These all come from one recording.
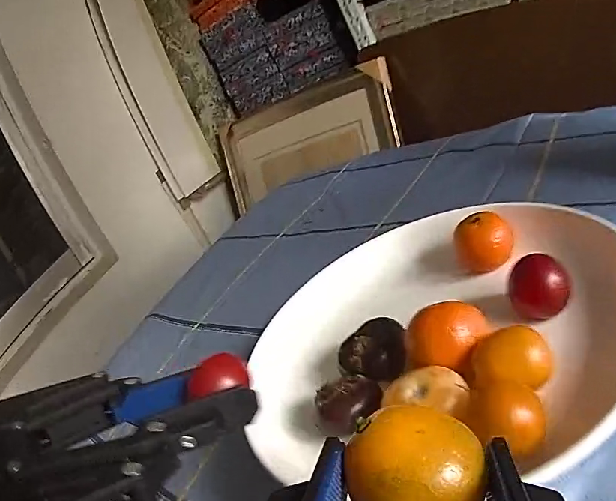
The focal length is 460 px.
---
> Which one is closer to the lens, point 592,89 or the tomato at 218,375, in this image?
Going with the tomato at 218,375.
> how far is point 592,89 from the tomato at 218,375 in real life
Estimated: 1111 mm.
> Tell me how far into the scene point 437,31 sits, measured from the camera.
Depth: 1093 mm.
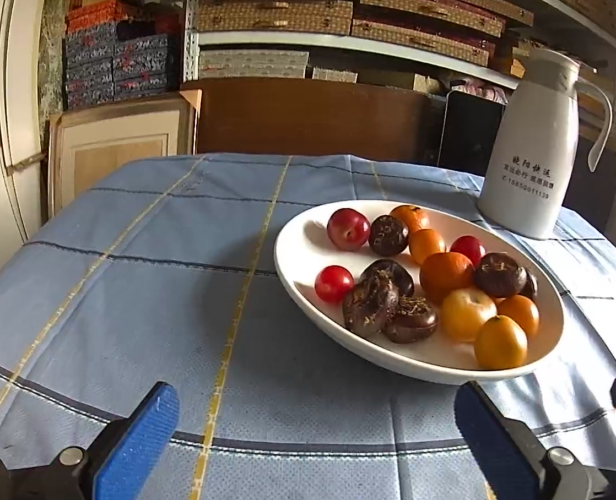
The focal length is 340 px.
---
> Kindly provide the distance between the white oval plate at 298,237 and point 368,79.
1104 mm or so.
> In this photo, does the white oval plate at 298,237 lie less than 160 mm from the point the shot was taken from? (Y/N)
N
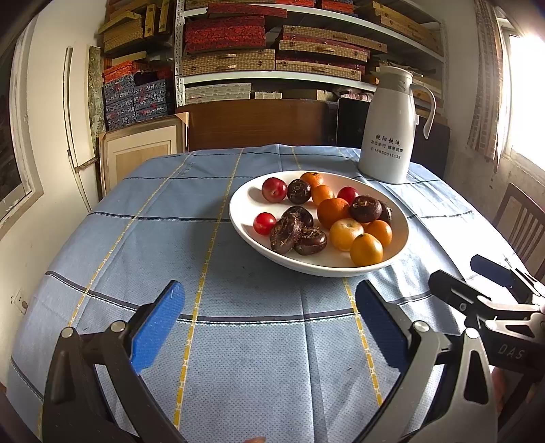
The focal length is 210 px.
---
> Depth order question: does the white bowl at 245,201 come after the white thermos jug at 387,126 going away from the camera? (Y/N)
N
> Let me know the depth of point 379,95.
Roughly 387 mm from the viewpoint.
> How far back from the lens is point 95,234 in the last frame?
About 268 mm.
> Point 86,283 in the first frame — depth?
1310 mm or so.
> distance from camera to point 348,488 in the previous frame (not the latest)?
Around 139 mm.
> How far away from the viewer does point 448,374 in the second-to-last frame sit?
Roughly 161 mm from the viewpoint.
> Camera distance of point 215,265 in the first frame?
622 mm from the camera.
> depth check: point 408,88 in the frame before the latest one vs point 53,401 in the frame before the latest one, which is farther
Probably point 408,88 in the frame before the latest one.
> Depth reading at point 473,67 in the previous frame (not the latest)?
Depth: 1050 mm.
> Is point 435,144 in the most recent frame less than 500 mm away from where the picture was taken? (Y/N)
N
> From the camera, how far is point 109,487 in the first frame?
Close to 123 mm.
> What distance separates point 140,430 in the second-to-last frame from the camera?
77 mm, roughly.
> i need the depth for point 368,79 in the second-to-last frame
Roughly 1168 mm.
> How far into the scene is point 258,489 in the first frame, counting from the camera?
The depth is 256 mm.
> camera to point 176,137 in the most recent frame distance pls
Roughly 1037 mm from the viewpoint.
